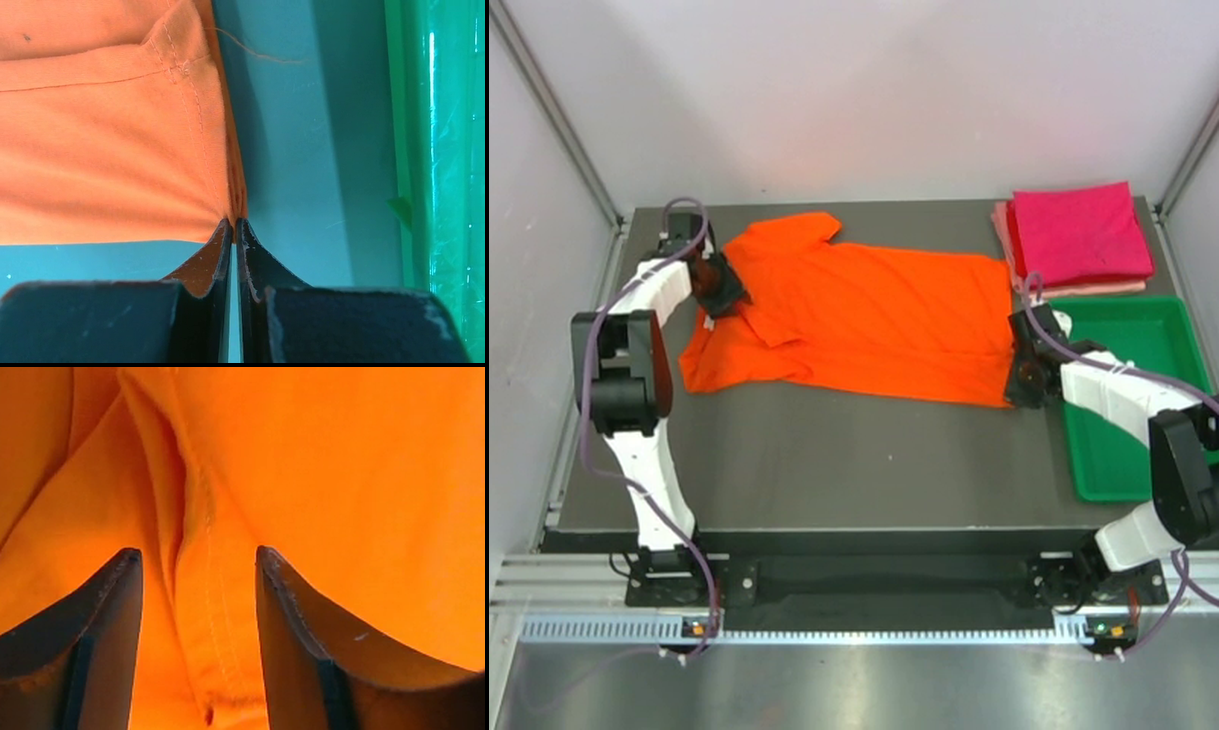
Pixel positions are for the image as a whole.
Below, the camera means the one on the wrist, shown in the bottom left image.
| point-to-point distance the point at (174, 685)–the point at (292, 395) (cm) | 11.5 |
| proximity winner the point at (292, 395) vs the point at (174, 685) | point at (292, 395) |
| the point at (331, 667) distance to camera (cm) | 7.4 |
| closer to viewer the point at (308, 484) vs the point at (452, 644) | point at (308, 484) |
